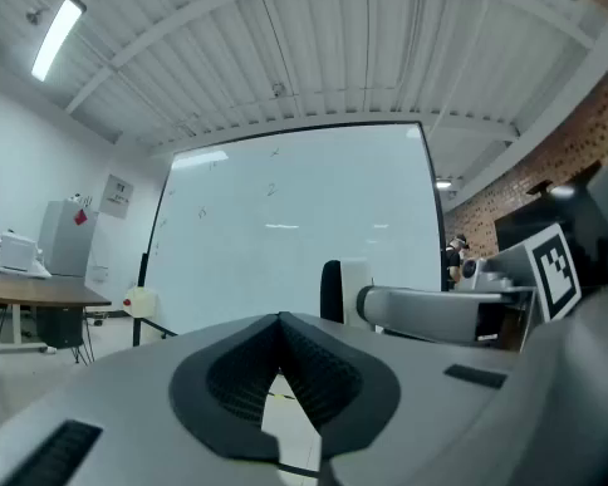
Query: So how far away from us is the spot at (128, 222) in this picture?
Result: Roughly 2.40 metres.
Query: what is distance of the whiteboard near (288, 232) to the camera
Result: 0.64 metres or so.
Query: From the camera, how far is the spot at (109, 201)?
Result: About 2.01 metres.
Query: which one is more distant the spot at (436, 150) or the spot at (269, 102)
Result: The spot at (436, 150) sits farther back.
Query: Report the depth value at the spot at (299, 112).
Result: Maybe 1.99 metres.
Query: Could you figure out which of the spot at (292, 205) and the spot at (147, 178) is farther away?
Result: The spot at (147, 178), by depth.
